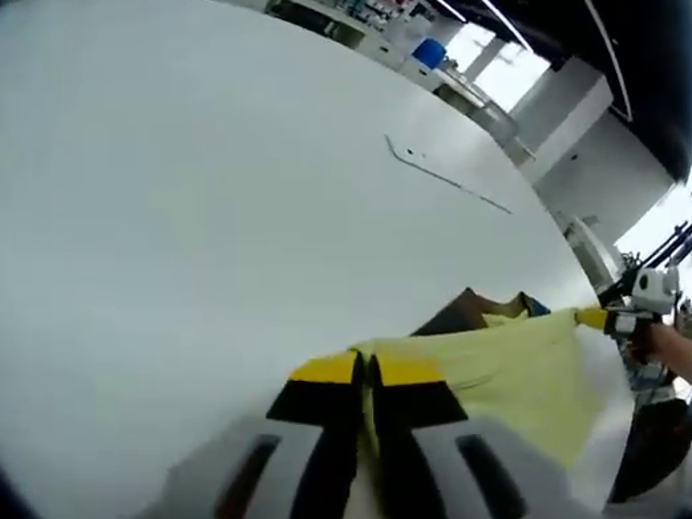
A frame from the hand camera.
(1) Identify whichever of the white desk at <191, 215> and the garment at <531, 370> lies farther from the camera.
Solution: the garment
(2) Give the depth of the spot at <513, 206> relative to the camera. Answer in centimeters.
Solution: 50.3 centimeters
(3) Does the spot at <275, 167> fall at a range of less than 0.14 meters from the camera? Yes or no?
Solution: no
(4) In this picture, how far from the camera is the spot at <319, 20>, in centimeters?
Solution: 209.8 centimeters
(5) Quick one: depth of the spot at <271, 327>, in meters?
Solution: 0.136 meters
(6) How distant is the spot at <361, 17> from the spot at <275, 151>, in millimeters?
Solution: 6199 millimeters
